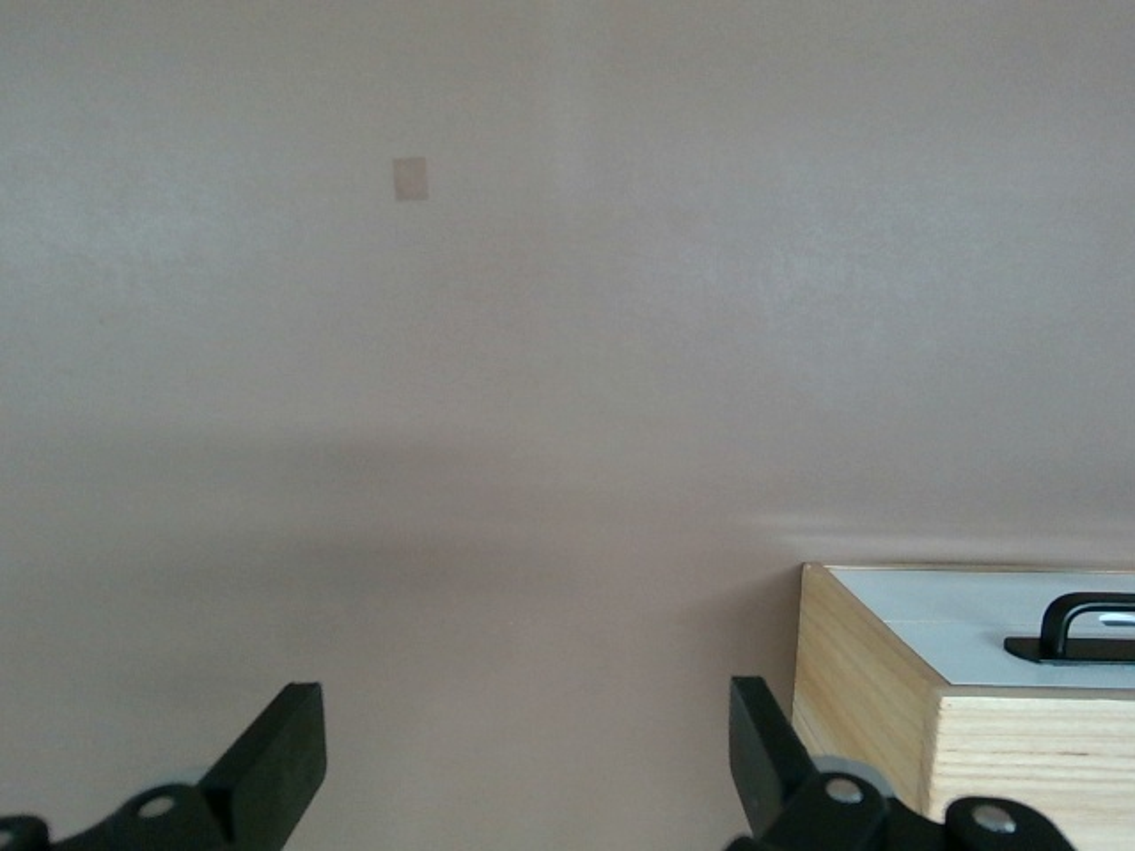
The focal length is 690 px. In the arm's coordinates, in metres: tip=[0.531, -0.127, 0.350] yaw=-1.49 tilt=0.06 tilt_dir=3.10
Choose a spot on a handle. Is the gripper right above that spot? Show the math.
Handle: pixel (1054, 628)
Spot straight below the gripper: (563, 444)
Error right in the image ~ 0.276 m
Error up in the image ~ -0.084 m
Image right, in the arm's axes = (cos(yaw), sin(yaw)) = (cos(-1.49), sin(-1.49)) = (0.081, -0.997)
Image up, in the arm's axes = (-sin(yaw), cos(yaw)) = (0.997, 0.081)
Move = error right * image right + error up * image up = 0.276 * (0.081, -0.997) + (-0.084) * (0.997, 0.081) = (-0.061, -0.282) m
Target = tip + move = (0.531, -0.127) + (-0.061, -0.282) = (0.470, -0.409) m
Length of the move = sqrt((-0.061)**2 + (-0.282)**2) = 0.289 m
Lined up (within 0.02 m)? 0.289 >= 0.02, so no
